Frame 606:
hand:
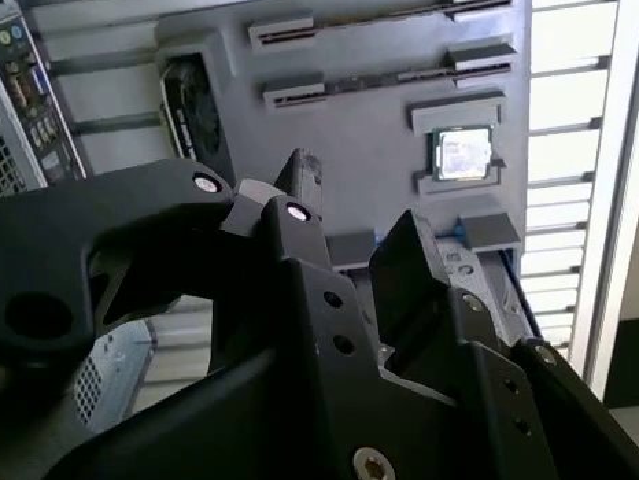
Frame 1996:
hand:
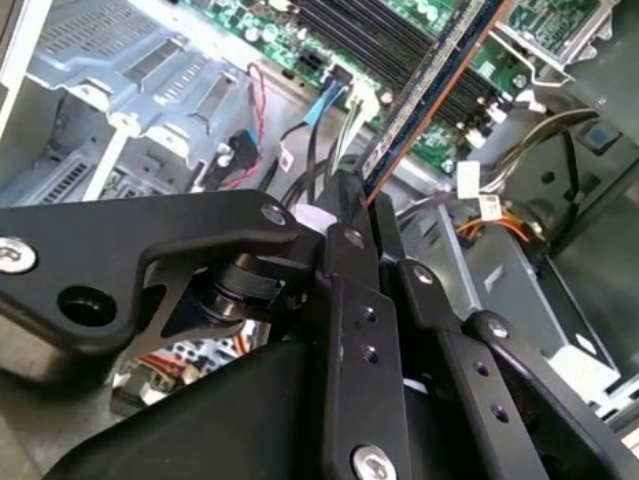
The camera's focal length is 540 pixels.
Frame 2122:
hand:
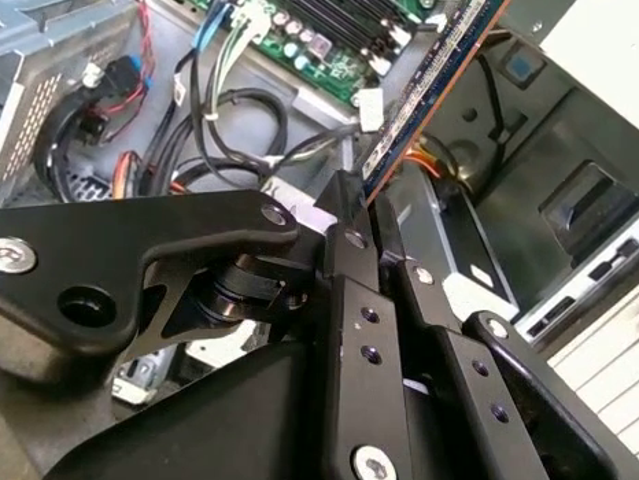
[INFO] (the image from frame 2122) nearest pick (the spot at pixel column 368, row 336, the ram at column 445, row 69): the spot at pixel column 368, row 336
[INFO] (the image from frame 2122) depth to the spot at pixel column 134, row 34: 0.33 m
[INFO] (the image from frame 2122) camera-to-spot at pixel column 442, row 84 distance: 0.13 m
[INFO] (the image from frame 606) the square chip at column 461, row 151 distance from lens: 0.34 m
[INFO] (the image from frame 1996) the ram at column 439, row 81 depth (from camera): 0.13 m
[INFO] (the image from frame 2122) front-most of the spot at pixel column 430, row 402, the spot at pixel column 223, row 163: the spot at pixel column 430, row 402
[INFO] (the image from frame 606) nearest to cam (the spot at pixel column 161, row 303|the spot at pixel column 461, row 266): the spot at pixel column 161, row 303
